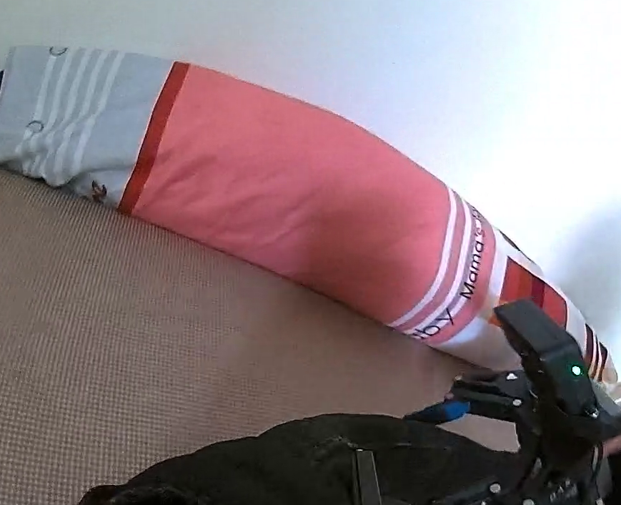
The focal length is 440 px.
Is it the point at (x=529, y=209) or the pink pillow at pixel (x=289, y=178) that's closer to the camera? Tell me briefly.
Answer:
The pink pillow at pixel (x=289, y=178), I think.
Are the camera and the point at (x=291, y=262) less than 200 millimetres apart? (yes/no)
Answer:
No
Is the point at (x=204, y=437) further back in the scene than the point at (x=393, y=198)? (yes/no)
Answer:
No
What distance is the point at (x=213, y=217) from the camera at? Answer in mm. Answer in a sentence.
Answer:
I'd estimate 386 millimetres.
